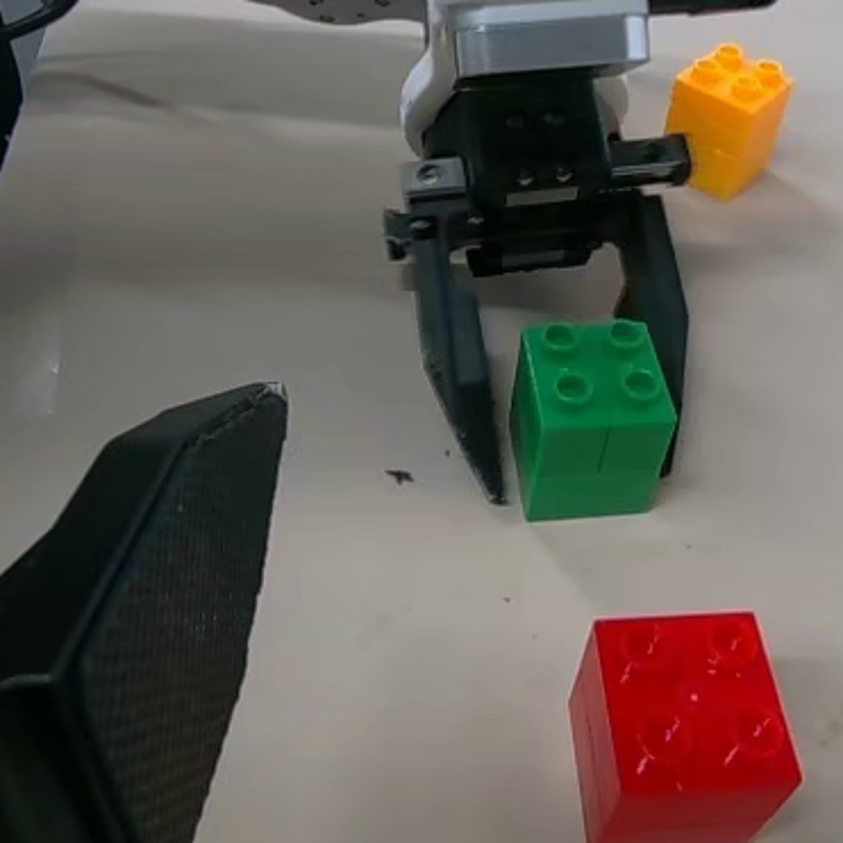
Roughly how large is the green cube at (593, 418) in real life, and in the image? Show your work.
Physical size ~ 4.5 cm
Edge pixels: (590, 326), (597, 515)
Size in the image = sqrt((597 - 590)**2 + (515 - 326)**2) = 189 px
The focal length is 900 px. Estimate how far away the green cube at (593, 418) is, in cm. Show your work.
Distance = focal length * physical size / size in the image = 900 * 4.5 / 189 = 21.4 cm
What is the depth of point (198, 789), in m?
0.074
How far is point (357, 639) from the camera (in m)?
0.188
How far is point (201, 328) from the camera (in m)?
0.246
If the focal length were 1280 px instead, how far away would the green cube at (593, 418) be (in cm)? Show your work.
Distance = focal length * physical size / size in the image = 1280 * 4.5 / 189 = 30.5 cm
